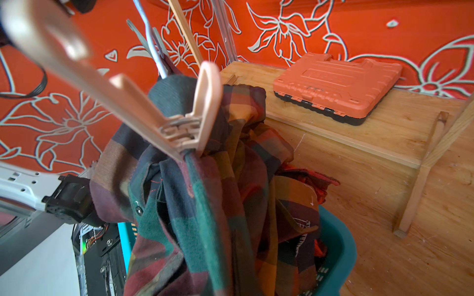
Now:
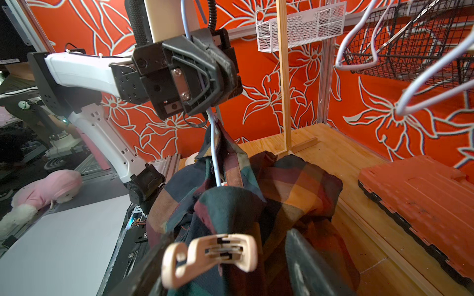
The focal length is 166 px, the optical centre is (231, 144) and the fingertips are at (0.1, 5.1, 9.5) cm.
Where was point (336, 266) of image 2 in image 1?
[276, 145]
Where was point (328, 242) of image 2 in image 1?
[266, 134]
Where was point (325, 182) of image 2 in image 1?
[253, 94]
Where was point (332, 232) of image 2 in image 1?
[267, 128]
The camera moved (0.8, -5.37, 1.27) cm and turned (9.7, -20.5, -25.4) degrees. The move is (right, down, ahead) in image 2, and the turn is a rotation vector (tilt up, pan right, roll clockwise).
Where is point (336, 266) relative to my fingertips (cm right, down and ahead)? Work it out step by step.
Match in image 1: (276, 145)
Lens distortion: small, but non-square pixels can throw off triangulation
Depth ≈ 21.6 cm
Right of the camera ≈ 13.7 cm
Down from the camera ≈ 14.9 cm
From the fingertips = (right, down, depth) − fingertips = (13.7, 14.9, 21.6) − (0.1, 5.1, 9.5) = (13.6, 9.8, 12.1) cm
Between the fingers? no
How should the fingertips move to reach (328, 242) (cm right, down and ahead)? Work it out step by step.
Match in image 1: (266, 134)
Lens distortion: small, but non-square pixels can throw off triangulation
Depth ≈ 24.2 cm
Right of the camera ≈ 14.2 cm
Down from the camera ≈ 13.3 cm
From the fingertips = (right, down, depth) − fingertips = (14.2, 13.3, 24.2) − (0.1, 5.1, 9.5) = (14.1, 8.2, 14.7) cm
Between the fingers? no
